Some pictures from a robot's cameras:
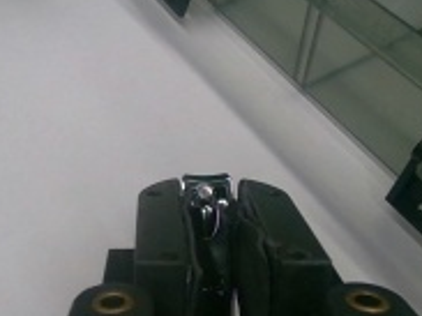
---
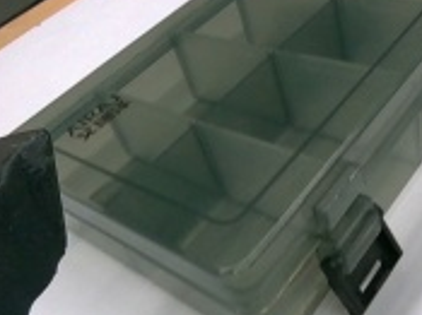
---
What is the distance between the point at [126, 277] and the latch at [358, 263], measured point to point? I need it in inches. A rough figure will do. About 4 inches.
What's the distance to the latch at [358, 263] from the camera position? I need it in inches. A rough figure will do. About 6 inches.
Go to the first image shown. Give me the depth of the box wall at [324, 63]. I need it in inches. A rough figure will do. About 6 inches.
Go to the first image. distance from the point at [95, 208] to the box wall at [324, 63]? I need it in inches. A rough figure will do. About 3 inches.
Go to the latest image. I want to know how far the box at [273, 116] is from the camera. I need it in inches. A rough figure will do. About 9 inches.
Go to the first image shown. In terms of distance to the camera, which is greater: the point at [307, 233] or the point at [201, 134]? The point at [201, 134].
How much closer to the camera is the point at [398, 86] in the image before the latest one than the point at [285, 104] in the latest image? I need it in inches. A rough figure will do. 4 inches.
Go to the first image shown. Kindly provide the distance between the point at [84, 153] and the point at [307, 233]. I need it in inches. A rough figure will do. About 3 inches.
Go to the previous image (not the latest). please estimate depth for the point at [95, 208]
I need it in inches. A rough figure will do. About 5 inches.
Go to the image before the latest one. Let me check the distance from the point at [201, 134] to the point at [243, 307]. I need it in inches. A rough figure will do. About 3 inches.
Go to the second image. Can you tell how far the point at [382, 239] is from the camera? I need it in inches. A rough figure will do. About 6 inches.
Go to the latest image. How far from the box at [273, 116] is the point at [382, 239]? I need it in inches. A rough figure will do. About 3 inches.
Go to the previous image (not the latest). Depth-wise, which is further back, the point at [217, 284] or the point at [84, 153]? The point at [84, 153].
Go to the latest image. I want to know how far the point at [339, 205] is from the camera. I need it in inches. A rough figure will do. About 6 inches.
